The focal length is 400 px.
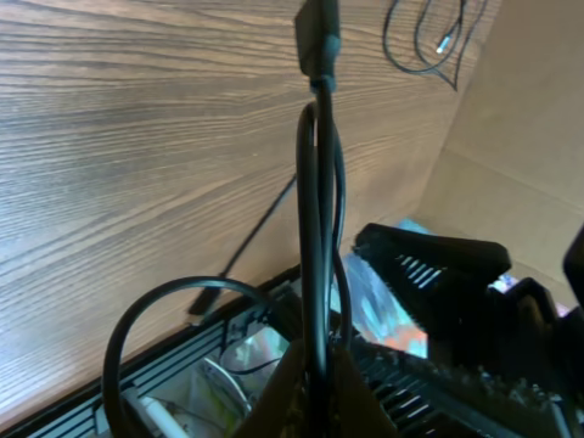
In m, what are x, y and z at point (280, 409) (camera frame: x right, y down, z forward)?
(-0.002, 0.029, 0.061)

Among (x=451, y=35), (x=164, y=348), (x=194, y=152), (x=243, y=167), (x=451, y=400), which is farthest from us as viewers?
(x=451, y=35)

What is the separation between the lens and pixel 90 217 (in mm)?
337

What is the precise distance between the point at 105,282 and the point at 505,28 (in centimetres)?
84.0

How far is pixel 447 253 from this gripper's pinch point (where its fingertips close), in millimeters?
130

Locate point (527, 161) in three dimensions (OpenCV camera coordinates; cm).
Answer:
(49.8, -12.3, 79.7)

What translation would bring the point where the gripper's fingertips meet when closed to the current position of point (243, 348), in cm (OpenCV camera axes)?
(-7.8, 16.2, 50.9)

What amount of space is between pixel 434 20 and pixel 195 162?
45.0 cm

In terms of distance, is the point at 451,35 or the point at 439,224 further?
the point at 439,224

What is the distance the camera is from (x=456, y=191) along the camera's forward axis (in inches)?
36.15

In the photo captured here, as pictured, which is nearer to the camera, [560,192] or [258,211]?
[258,211]

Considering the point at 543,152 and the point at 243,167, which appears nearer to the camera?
the point at 243,167

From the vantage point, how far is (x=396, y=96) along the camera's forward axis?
62.3 cm

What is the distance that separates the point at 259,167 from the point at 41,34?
0.249m

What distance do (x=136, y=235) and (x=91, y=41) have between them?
174mm

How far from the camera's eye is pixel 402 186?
33.53 inches

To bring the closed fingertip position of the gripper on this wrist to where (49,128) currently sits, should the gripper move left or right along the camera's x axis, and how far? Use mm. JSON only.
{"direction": "left", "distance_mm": 171}

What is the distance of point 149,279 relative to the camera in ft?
1.391

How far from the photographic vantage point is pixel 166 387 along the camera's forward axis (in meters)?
0.514

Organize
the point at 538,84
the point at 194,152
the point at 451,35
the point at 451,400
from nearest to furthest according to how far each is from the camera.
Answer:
the point at 451,400 < the point at 194,152 < the point at 451,35 < the point at 538,84

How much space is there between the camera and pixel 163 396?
0.517 m

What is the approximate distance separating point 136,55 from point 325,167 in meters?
0.263

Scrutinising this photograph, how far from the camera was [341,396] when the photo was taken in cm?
6.5

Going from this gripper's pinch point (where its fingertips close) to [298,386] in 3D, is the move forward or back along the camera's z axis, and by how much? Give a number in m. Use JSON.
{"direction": "back", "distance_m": 0.026}

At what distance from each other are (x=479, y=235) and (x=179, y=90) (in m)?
0.800

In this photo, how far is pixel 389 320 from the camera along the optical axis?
1237 mm

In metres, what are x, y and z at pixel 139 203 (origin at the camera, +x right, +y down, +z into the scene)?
(-0.136, -0.014, 0.366)
